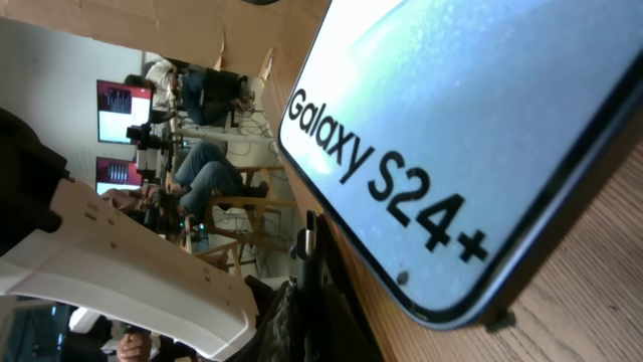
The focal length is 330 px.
**what depth is the spot at (199, 283) at
(in mm) Reply in plain English.**
It's 261 millimeters away.

**What's the depth of the spot at (139, 135) in this frame in mm? Reply in plain English.**
Approximately 2285 millimeters.

**distance camera the spot at (622, 288)
(in mm) Reply in plain English.**
The depth is 191 millimeters.

**Of the two, the spot at (248, 251) and the spot at (145, 238), which is closest to the camera? Reply in plain English.**
The spot at (145, 238) is the nearer one.

**Let me know the depth of the spot at (207, 155). (in mm) Reply in plain English.**
About 1941 millimeters from the camera.

**camera to the spot at (205, 26) distance pls
(in mm) Reply in plain English.**
The camera is 650 millimeters from the spot at (205, 26).

